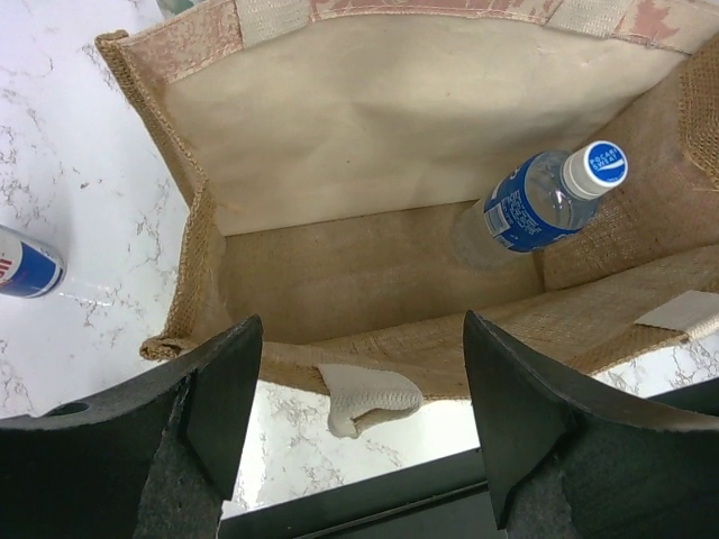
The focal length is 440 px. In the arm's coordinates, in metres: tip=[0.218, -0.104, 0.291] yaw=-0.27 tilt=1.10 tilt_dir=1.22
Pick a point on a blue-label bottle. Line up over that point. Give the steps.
Blue-label bottle: at (539, 202)
Spot straight below the gripper: (324, 352)
Offset right in the image ~ 0.135 m
Offset up in the image ~ 0.093 m
Image right, in the arm's axes = (cos(yaw), sin(yaw)) = (cos(-0.27), sin(-0.27)) = (0.964, -0.267)
Image up, in the arm's axes = (-sin(yaw), cos(yaw)) = (0.267, 0.964)
Move = offset right * image right + offset up * image up = 0.135 * (0.964, -0.267) + 0.093 * (0.267, 0.964) = (0.155, 0.054) m
Goal = tip + move = (0.218, -0.104) + (0.155, 0.054) = (0.373, -0.050) m
Length of the move = sqrt(0.155**2 + 0.054**2) = 0.164 m
Already lined up (within 0.02 m)? 0.164 >= 0.02, so no
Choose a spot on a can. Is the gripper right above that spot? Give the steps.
Can: at (25, 264)
Spot straight below the gripper: (324, 352)
Offset right in the image ~ -0.237 m
Offset up in the image ~ 0.067 m
Image right, in the arm's axes = (cos(yaw), sin(yaw)) = (cos(-0.27), sin(-0.27)) = (0.964, -0.267)
Image up, in the arm's axes = (-sin(yaw), cos(yaw)) = (0.267, 0.964)
Move = offset right * image right + offset up * image up = -0.237 * (0.964, -0.267) + 0.067 * (0.267, 0.964) = (-0.211, 0.128) m
Goal = tip + move = (0.218, -0.104) + (-0.211, 0.128) = (0.007, 0.024) m
Length of the move = sqrt((-0.211)**2 + 0.128**2) = 0.247 m
Lined up (within 0.02 m)? 0.247 >= 0.02, so no
